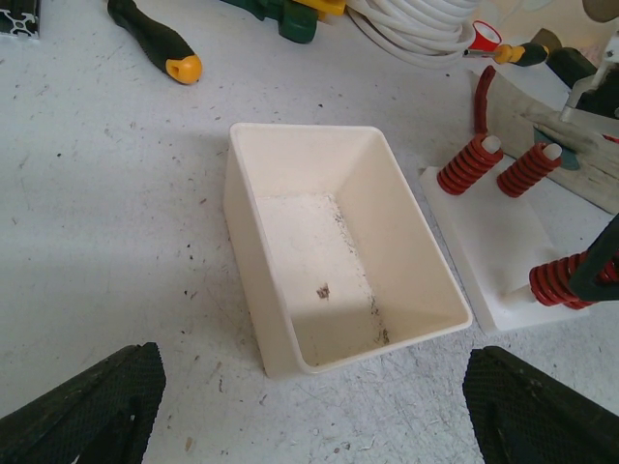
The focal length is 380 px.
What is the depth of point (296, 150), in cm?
24.9
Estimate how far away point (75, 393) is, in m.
0.064
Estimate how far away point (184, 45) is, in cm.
29.9
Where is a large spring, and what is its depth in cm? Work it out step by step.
Location: (482, 154)
Opposite edges: (444, 188), (497, 139)
Size in the image = √((497 − 444)² + (188 − 139)²) = 72 px
Real size ≈ 6.1 cm
Distance from the camera = focal length × real size ÷ size in the image = 380 × 6.1 ÷ 72 = 32.2 cm
